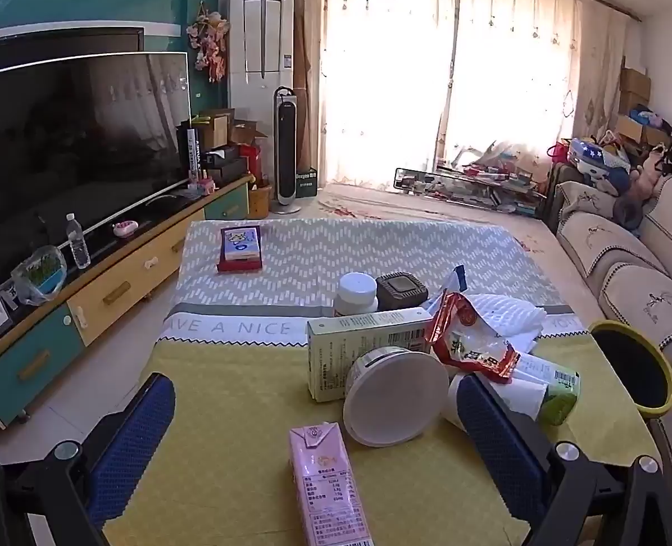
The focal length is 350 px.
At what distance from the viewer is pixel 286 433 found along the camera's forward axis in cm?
28.4

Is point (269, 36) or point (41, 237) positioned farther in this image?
point (269, 36)

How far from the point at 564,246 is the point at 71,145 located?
284.5cm

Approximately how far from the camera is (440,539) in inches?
7.83

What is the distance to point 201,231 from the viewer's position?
0.59 m

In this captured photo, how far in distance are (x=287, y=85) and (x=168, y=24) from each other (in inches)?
41.87

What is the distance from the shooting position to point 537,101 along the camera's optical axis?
236.4 centimetres

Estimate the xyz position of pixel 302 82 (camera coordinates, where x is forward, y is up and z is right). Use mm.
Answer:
(2649, 1644, -267)

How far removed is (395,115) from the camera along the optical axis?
9.265ft

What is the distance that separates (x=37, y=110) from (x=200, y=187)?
107.2 cm

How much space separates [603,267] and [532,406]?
1681mm

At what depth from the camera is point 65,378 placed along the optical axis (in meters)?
1.09

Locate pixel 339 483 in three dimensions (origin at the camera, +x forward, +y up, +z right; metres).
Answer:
(0.204, -0.143, 0.005)

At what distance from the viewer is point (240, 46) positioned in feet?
7.02

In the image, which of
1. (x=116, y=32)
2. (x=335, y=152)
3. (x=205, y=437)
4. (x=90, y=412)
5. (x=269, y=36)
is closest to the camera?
(x=205, y=437)

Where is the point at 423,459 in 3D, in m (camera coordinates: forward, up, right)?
(0.265, -0.163, 0.080)

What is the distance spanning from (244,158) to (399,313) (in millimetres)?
2221

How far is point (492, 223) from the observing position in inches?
86.94

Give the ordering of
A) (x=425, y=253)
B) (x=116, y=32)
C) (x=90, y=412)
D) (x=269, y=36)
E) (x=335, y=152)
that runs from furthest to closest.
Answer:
(x=335, y=152), (x=269, y=36), (x=116, y=32), (x=90, y=412), (x=425, y=253)

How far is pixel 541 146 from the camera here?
2.56m

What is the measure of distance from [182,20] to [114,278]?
190.3 cm

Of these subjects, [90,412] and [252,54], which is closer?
[90,412]

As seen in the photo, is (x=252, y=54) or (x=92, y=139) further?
(x=252, y=54)
